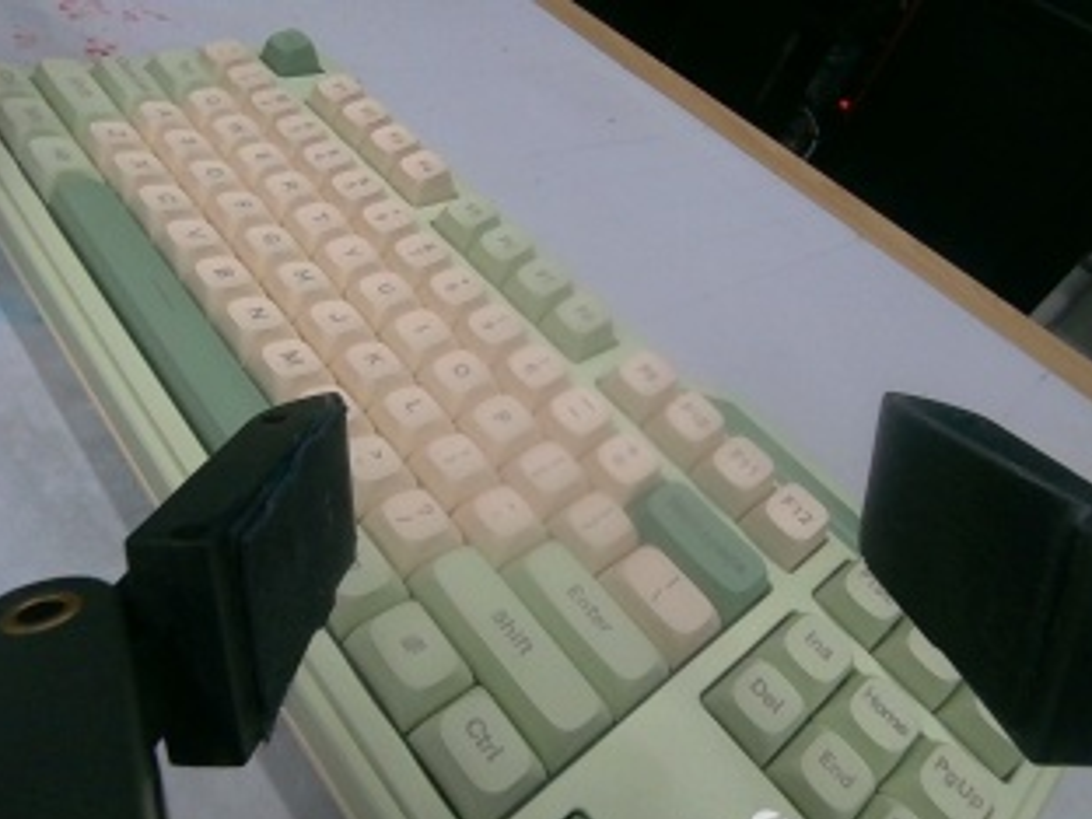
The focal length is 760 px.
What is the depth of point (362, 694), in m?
0.150
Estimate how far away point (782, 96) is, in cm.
173.1
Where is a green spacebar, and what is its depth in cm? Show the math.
Location: (211, 390)
Edge pixels: (124, 324), (181, 283)
Span in the image = sqrt((181 - 124)^2 + (324 - 283)^2) = 70 px
Physical span ≈ 1.8 cm
Distance from the camera = focal length * physical span / span in the image = 760 * 1.8 / 70 = 19.5 cm
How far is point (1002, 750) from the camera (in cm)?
17.2
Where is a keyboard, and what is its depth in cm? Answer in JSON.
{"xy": [617, 659], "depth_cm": 16.3}
